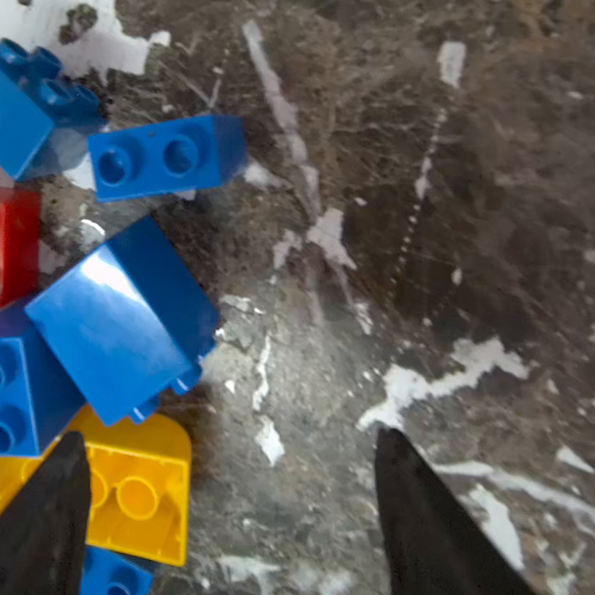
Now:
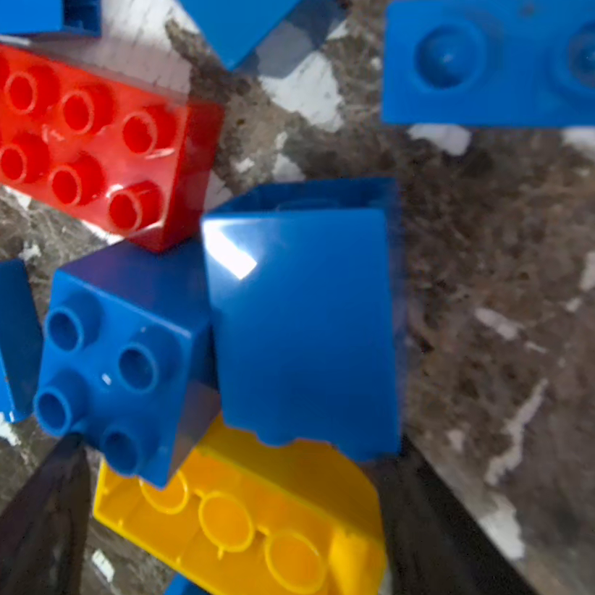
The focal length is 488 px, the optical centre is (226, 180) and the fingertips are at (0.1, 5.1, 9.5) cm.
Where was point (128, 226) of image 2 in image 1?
out of view
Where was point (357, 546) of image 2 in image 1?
[180, 470]
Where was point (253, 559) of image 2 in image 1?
[111, 508]
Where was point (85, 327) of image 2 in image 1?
out of view
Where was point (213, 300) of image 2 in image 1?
[37, 318]
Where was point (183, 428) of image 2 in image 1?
[39, 408]
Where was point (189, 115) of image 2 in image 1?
[8, 207]
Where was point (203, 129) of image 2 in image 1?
[26, 212]
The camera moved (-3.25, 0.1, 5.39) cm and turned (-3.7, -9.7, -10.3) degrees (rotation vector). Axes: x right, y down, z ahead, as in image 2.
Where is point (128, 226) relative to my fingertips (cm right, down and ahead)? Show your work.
Same point in image 1: out of view, so can't triangulate
Depth by eye ≈ 10.6 cm
Right of the camera = (x - centre x) × depth / focal length = (128 - 226) × 10.6 / 488 = -2.1 cm
Down from the camera = (y - centre y) × depth / focal length = (226 - 180) × 10.6 / 488 = 1.0 cm
Offset = (right, down, depth) - fingertips = (-2.1, 1.0, 10.6) - (0.1, 5.1, 9.5) = (-2.2, -4.1, 1.1) cm
Is that point where the fingertips would close? no
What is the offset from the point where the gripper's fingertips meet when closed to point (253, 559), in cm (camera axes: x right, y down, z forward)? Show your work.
Same point in image 1: (111, 508)
Lens distortion: small
With the camera's turn undone = (111, 508) rotated by (3.7, 9.7, 10.3) degrees = (148, 438)
Shift in y = 438 - 559 = -121 px
Pixels from centre = 438 - 180 = 258 px
Depth = (focal length × move down - pixels from centre × move ahead) / shift = (488 × 0.1 - 258 × 5.39) / (-121) = (48.8 - 1390.62) / (-121) = -1341.82 / (-121) = 11.1 cm
Right of the camera ≈ 0.6 cm
Down from the camera ≈ 8.1 cm
Offset = (right, down, depth) - fingertips = (0.6, 8.1, 11.1) - (0.1, 5.1, 9.5) = (0.5, 3.0, 1.6) cm
Is that point where the fingertips would close? no
